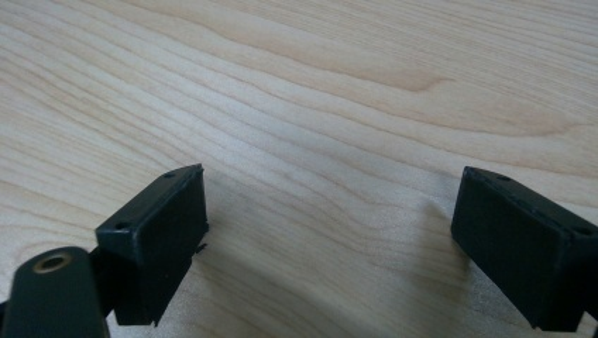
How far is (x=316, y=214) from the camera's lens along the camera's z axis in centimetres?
10.6

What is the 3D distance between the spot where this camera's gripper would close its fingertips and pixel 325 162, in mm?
9

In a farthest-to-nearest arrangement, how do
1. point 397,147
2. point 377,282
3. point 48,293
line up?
1. point 397,147
2. point 377,282
3. point 48,293

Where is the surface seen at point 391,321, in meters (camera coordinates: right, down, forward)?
(0.028, 0.046, 0.091)

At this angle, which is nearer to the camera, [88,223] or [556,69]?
[88,223]

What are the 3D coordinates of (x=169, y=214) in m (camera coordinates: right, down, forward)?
(-0.030, 0.011, 0.071)

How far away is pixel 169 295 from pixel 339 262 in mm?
51

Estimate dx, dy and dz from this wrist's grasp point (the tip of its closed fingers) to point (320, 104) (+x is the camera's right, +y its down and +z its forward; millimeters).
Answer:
(0, -33, 14)

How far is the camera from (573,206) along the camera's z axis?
0.106 meters

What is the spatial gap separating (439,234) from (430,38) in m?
0.093

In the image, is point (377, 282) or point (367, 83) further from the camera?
point (367, 83)

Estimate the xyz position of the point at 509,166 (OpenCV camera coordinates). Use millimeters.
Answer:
(78, -1, 113)

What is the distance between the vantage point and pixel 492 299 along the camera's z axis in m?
0.095

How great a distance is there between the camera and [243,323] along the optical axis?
9.2 centimetres

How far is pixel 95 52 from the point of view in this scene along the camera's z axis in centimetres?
14.0

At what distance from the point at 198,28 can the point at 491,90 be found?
0.442 feet

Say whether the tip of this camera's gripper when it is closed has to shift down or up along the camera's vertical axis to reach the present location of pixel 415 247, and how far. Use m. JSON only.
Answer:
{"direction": "down", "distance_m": 0.019}

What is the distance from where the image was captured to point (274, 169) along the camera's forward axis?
11.4 cm

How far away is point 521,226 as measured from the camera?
6.7 cm

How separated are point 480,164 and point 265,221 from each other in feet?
0.269

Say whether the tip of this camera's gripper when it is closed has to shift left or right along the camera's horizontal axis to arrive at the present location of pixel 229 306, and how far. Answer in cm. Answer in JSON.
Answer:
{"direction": "left", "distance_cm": 3.0}

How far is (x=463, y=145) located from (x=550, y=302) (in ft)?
0.220

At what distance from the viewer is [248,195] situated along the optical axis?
109 mm

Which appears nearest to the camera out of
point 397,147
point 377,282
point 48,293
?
point 48,293

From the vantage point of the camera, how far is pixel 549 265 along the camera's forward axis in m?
0.061

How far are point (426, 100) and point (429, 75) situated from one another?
14 millimetres
